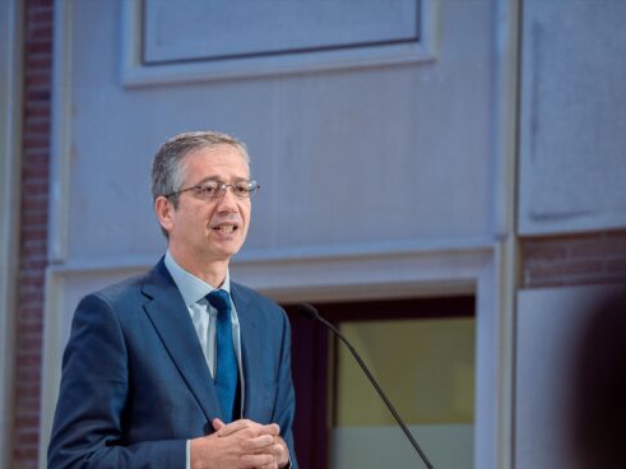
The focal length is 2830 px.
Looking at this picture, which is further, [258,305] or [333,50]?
[333,50]

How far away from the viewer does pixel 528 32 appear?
11.1m

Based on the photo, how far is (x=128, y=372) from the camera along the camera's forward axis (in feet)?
15.8

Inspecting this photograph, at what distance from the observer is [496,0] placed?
11.2 m

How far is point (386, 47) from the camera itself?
11459 millimetres

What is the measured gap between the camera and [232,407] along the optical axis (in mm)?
4953

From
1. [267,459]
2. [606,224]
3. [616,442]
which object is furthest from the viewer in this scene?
[606,224]

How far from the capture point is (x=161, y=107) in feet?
39.7

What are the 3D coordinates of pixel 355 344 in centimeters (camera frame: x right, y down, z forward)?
(17, 46, 1176)

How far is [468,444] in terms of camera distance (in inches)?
448

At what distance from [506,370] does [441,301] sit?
0.74 metres

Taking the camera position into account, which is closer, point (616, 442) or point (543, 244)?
point (616, 442)

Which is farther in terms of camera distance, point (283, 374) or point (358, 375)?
point (358, 375)

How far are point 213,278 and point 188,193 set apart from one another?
16 centimetres

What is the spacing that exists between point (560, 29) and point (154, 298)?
616cm

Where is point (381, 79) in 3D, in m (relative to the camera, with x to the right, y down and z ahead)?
(0.28, -0.63, 11.52)

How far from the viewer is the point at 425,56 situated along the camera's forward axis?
37.4 feet

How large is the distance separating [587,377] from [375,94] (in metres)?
10.3

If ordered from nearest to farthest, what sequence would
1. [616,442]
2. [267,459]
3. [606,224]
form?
[616,442] < [267,459] < [606,224]

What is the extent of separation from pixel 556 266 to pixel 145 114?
2144mm

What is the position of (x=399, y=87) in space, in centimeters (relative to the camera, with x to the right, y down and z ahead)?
(35, -60, 1148)

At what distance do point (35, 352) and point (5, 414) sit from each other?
30 centimetres

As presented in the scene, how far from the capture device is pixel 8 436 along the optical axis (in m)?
12.1
